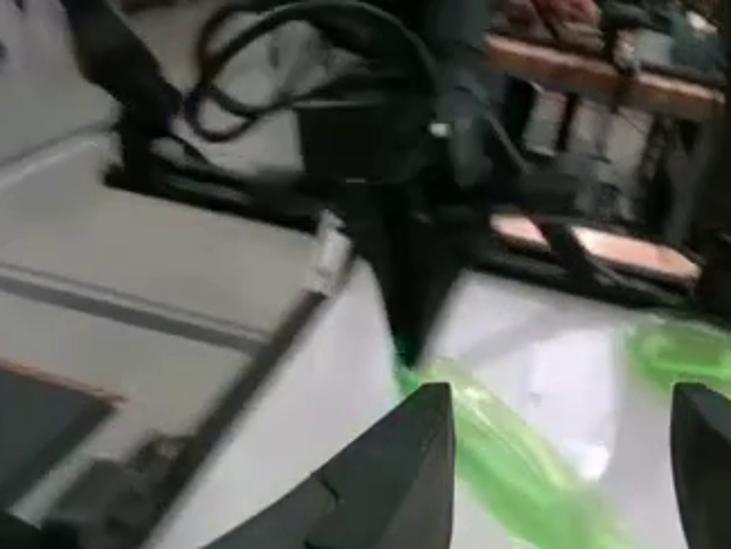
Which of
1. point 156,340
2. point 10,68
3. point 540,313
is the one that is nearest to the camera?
point 540,313

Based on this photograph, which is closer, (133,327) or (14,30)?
(133,327)

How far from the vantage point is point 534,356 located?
601 mm

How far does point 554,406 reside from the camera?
1.782 feet

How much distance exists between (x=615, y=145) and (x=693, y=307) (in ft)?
8.906

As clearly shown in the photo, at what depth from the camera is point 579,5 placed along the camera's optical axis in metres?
2.076

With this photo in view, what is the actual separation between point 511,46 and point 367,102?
176.2 cm

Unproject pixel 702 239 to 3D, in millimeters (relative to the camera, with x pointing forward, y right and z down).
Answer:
(668, 327, -35)

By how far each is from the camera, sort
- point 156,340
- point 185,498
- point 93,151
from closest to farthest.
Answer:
point 185,498, point 156,340, point 93,151

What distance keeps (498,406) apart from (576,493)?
0.097 metres

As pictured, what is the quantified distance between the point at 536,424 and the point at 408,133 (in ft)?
0.952

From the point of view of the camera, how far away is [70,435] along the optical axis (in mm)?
1725

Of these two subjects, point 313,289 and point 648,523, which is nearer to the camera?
point 648,523

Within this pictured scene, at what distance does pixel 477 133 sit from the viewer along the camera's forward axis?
0.315m

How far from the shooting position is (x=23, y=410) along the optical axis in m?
1.783

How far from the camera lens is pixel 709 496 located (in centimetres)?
8.3

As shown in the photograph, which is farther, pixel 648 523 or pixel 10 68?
pixel 10 68

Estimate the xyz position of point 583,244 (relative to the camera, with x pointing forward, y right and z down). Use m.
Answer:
(0.782, 0.241, -0.034)

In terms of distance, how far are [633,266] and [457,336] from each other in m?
0.251

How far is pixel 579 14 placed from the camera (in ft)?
6.716

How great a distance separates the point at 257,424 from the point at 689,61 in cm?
196.1

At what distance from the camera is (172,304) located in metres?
2.250

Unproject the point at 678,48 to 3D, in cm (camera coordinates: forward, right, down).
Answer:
(205.9, 92.1, -67.1)
